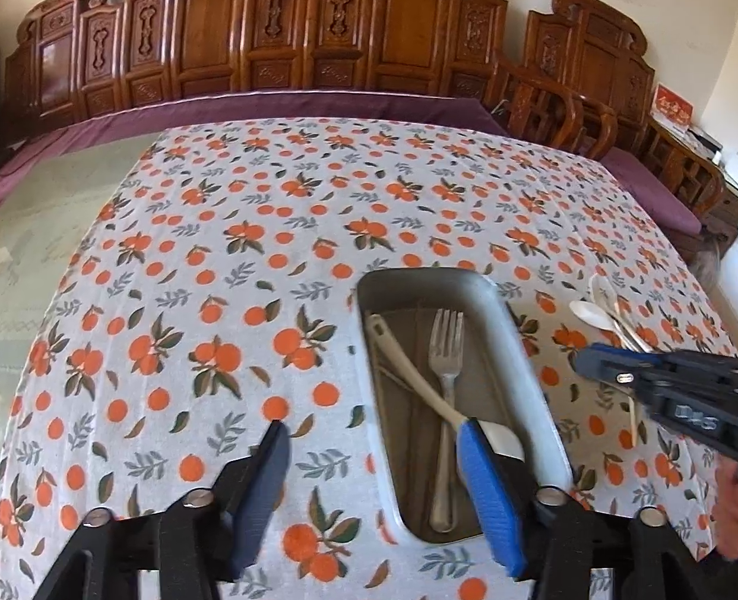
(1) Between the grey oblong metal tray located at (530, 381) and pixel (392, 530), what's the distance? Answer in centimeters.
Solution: 14.4
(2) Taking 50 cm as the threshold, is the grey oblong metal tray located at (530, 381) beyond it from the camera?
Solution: nope
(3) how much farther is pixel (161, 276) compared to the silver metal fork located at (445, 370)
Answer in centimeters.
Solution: 5.2
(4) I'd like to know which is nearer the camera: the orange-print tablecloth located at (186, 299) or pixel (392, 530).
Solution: pixel (392, 530)
